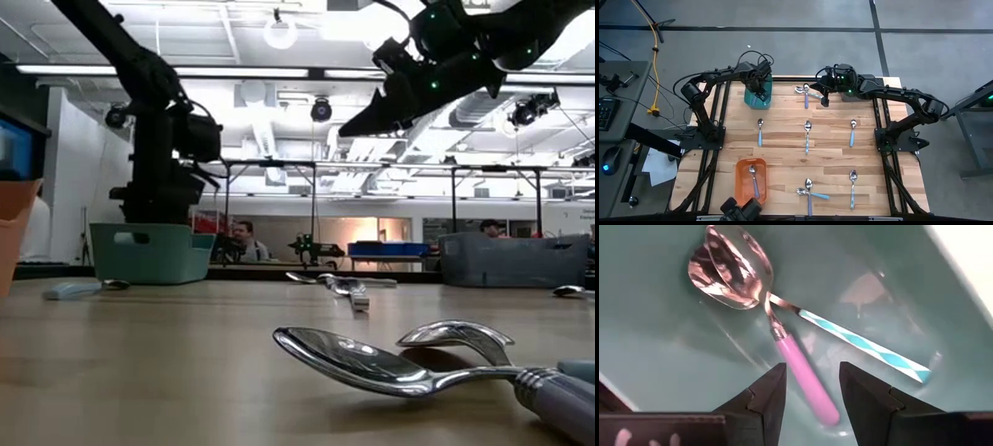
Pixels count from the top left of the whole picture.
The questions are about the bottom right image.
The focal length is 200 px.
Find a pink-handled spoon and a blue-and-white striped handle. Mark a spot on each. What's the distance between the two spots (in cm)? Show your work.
Pink-handled spoon: at (805, 378), depth ~ 14.7 cm
Blue-and-white striped handle: at (864, 346), depth ~ 13.6 cm
Gap across the image ~ 4.6 cm
Depth gap = 14.7 - 13.6 = 1.1 cm
Total distance = sqrt(gap across the image**2 + depth gap**2) = sqrt(4.6**2 + 1.1**2) = 4.7 cm
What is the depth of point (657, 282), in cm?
11.1
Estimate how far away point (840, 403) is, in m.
0.160
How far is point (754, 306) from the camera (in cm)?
13.6
